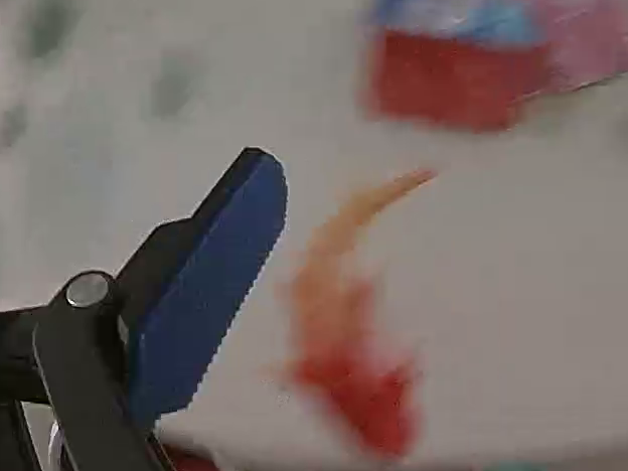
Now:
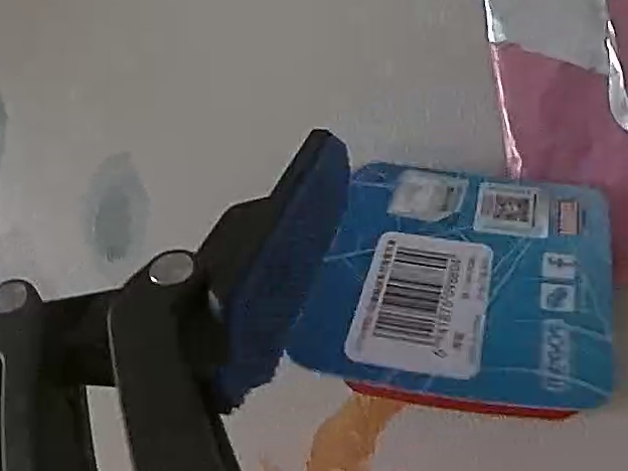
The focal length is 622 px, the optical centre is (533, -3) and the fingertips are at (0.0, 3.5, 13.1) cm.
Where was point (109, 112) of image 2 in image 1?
[170, 16]
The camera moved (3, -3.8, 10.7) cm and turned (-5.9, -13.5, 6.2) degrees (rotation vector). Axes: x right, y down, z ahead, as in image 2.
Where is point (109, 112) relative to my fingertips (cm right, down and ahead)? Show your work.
In image 1: (170, 16)
Lens distortion: too large to triangulate
Estimated depth ≈ 15.0 cm
Right of the camera ≈ -12.5 cm
Down from the camera ≈ 3.4 cm
Offset = (right, down, depth) - fingertips = (-12.5, 3.4, 15.0) - (0.0, 3.5, 13.1) = (-12.5, -0.1, 1.9) cm
Between the fingers? no
